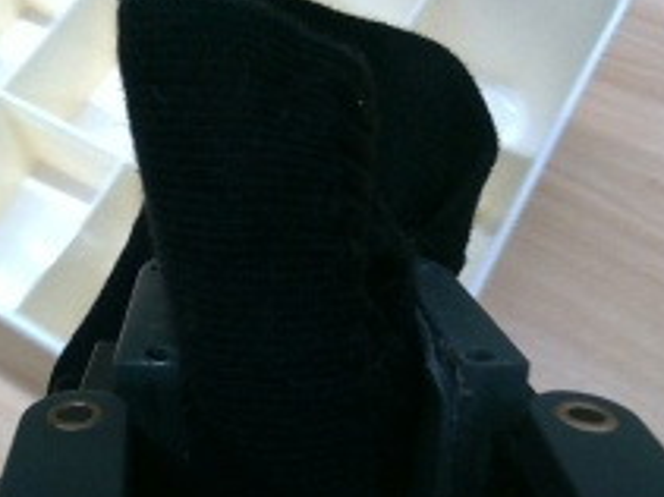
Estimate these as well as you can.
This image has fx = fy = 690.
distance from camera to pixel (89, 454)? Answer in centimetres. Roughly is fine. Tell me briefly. From the viewpoint of this photo, pixel (89, 454) is 6 cm away.
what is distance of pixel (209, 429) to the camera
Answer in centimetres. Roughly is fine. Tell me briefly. Pixel (209, 429) sits 7 cm from the camera.
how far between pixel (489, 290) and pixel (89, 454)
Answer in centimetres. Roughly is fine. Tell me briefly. distance from pixel (489, 290) to pixel (89, 454) is roughly 22 cm
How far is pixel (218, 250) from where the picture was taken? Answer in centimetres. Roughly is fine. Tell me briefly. Looking through the camera, pixel (218, 250) is about 6 cm away.
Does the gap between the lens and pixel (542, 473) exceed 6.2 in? No.
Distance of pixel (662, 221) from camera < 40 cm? Yes.
